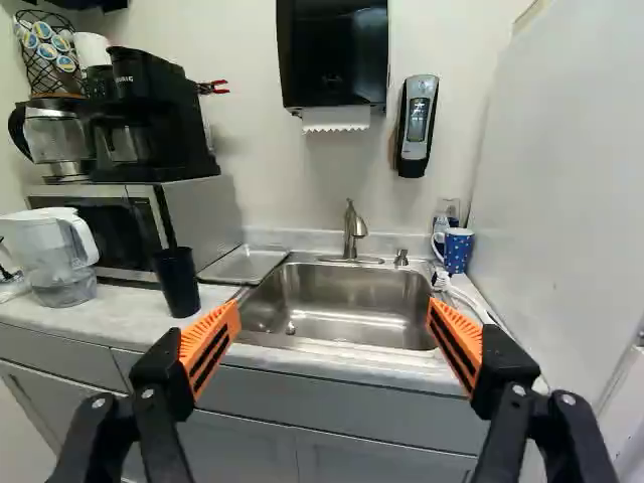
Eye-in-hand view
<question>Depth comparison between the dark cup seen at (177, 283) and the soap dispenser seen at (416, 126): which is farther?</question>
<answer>The soap dispenser is the farther one.</answer>
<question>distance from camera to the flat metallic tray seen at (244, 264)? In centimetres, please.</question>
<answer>Approximately 92.1 centimetres.</answer>
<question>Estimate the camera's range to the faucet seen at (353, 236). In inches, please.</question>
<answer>Roughly 33.9 inches from the viewpoint.</answer>
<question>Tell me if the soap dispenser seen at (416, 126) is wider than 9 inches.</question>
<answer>No.</answer>
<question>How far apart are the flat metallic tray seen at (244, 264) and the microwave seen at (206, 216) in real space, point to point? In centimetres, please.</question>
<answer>Straight line: 21.5 centimetres.</answer>
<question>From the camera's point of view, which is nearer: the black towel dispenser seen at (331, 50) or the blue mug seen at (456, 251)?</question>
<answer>The nearer one is the black towel dispenser.</answer>
